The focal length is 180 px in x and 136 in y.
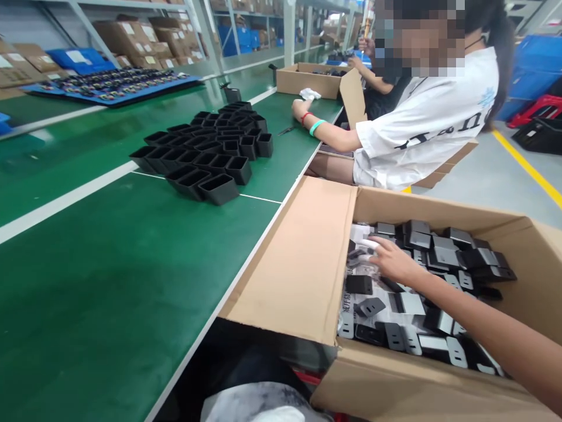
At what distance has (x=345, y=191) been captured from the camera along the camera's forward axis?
0.446 meters

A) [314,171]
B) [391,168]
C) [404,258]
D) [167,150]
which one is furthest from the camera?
[314,171]

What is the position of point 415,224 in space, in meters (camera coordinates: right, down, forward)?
(0.412, 0.055, 0.523)

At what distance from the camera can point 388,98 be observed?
114.7cm

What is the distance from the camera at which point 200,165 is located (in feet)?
1.202

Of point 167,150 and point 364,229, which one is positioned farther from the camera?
point 364,229

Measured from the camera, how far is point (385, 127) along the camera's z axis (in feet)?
1.362

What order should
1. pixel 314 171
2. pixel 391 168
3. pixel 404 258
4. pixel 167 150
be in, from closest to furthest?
1. pixel 404 258
2. pixel 167 150
3. pixel 391 168
4. pixel 314 171

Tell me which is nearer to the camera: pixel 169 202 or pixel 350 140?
pixel 169 202

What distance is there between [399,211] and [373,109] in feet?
3.993

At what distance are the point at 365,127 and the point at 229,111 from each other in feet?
1.328

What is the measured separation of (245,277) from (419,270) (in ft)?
1.066

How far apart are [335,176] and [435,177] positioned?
1051 millimetres

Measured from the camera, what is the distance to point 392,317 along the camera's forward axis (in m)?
0.428

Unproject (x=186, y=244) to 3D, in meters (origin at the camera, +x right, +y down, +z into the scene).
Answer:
(-0.148, 0.071, 0.309)

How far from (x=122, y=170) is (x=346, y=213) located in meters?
0.516

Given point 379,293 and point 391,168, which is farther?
point 391,168

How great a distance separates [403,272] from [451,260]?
224mm

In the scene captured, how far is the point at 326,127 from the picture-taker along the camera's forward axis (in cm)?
51.2

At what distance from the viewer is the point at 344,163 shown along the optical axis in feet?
2.249

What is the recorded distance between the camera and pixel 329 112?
717 millimetres

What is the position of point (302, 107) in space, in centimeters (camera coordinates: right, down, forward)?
(7.1, -44.0, 57.9)

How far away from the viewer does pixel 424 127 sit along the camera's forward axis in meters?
0.402
